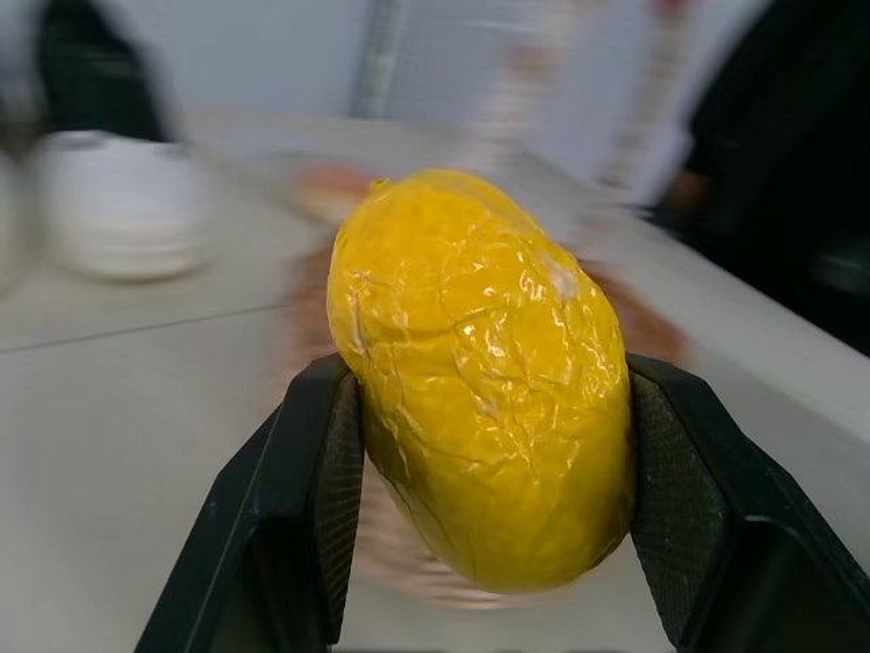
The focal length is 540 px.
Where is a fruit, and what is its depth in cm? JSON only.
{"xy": [475, 380], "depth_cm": 7.6}
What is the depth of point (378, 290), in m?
0.082
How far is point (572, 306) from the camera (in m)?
0.083
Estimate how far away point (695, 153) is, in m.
0.865
